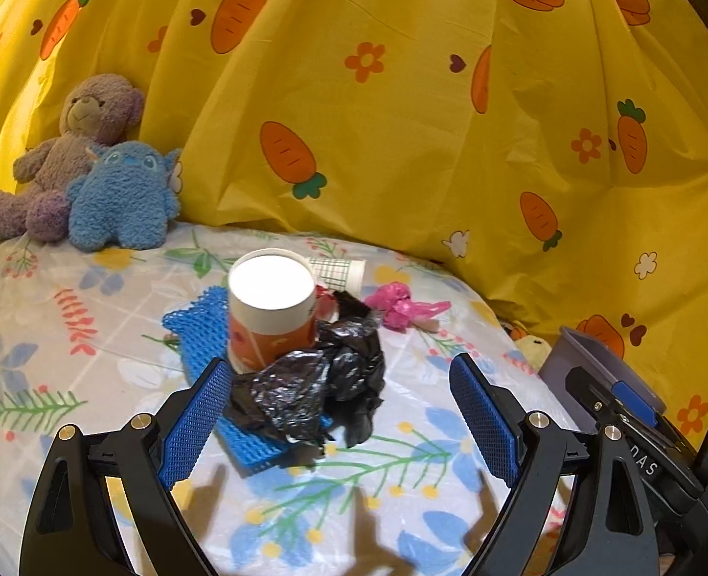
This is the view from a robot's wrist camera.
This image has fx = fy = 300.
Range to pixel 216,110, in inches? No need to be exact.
14 in.
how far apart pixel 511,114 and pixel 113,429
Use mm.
768 mm.
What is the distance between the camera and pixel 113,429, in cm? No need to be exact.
14 cm.
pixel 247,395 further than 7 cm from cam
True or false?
True.
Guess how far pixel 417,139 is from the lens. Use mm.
431 mm.
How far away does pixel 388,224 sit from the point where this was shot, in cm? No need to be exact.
53 cm.
